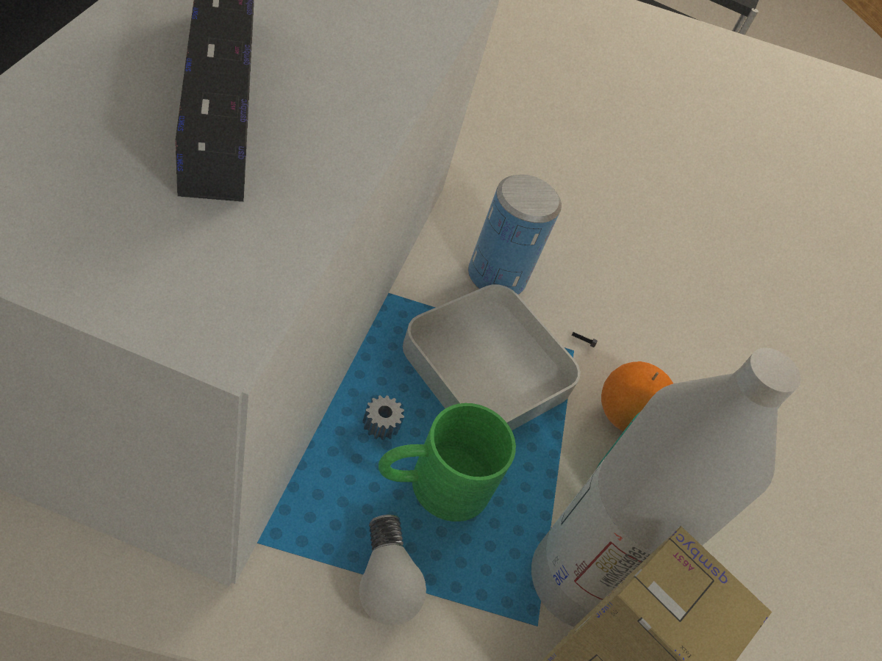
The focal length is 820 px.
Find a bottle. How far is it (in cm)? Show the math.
Pixel: (667, 481)
Opposite edges: (624, 433), (713, 534)
Size in pixels = √((713 - 624)² + (534 - 433)²) = 135 px
Actual size ≈ 8.4 cm
Depth = focal length · actual size / size in pixels = 820 · 8.4 / 135 = 51.0 cm
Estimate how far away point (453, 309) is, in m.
0.83
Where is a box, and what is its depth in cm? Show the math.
Pixel: (215, 101)
Opposite edges: (181, 97), (248, 101)
Size in pixels = √((248 - 181)² + (101 - 97)²) = 67 px
Actual size ≈ 3.9 cm
Depth = focal length · actual size / size in pixels = 820 · 3.9 / 67 = 47.7 cm
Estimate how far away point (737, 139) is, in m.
1.16
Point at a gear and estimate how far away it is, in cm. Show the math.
Pixel: (383, 417)
Opposite edges: (376, 438), (389, 399)
Size in pixels = √((389 - 376)² + (438 - 399)²) = 41 px
Actual size ≈ 3.7 cm
Depth = focal length · actual size / size in pixels = 820 · 3.7 / 41 = 74.0 cm
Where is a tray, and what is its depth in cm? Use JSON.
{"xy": [491, 355], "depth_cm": 81.7}
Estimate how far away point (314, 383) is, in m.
0.61
